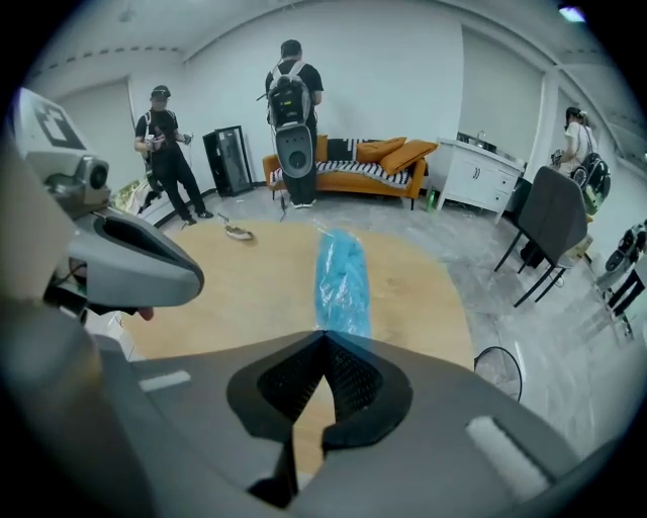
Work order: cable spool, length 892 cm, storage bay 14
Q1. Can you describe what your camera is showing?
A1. A gripper is over a light wooden table with a crinkly blue plastic item on it, in a white-walled room with a sofa, a white cabinet, a dark chair and several people wearing backpacks.

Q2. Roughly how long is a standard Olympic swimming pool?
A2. A standard Olympic swimming pool is 50 metres long.

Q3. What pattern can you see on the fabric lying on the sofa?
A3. The fabric on the sofa has black and white stripes.

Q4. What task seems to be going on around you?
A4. People wearing backpack-style gear seem to be testing or operating gripper equipment, with a blue plastic-looking item on the table in front of you.

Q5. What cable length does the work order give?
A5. The work order gives a cable length of 892 cm.

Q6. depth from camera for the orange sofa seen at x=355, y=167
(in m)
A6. 1.41 m

